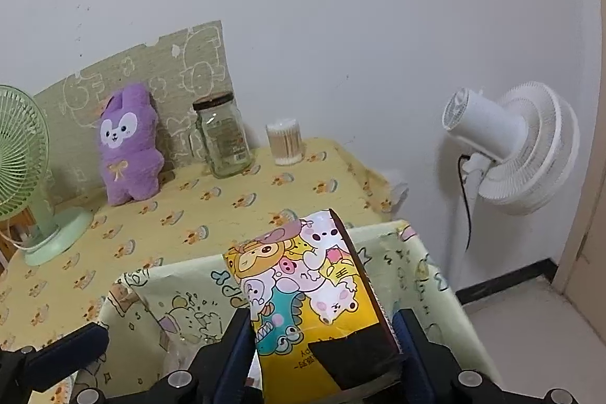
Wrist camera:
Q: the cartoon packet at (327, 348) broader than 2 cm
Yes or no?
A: Yes.
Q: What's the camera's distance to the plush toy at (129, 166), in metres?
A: I'd estimate 0.493 m.
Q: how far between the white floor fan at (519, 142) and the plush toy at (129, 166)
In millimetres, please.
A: Roughly 723 mm in a straight line.
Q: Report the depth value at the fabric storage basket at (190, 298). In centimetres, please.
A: About 19.4 cm.
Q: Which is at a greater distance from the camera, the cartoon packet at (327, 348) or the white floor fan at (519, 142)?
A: My answer is the white floor fan.
